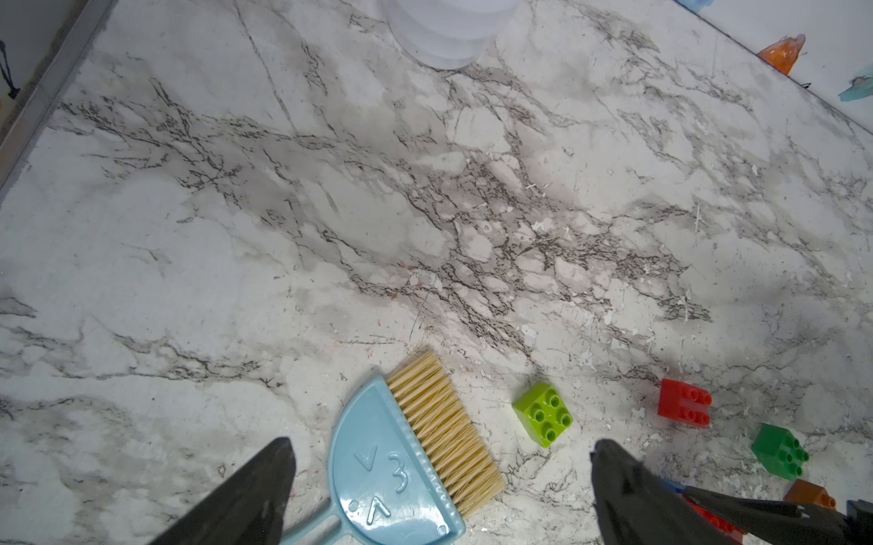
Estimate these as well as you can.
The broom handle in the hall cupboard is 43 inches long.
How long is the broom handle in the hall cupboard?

43 inches

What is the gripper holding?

Nothing that can be seen.

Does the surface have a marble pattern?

Yes, it is white with grey marble-like veins.

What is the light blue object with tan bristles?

It is a hand brush.

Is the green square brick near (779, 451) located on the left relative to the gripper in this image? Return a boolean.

false

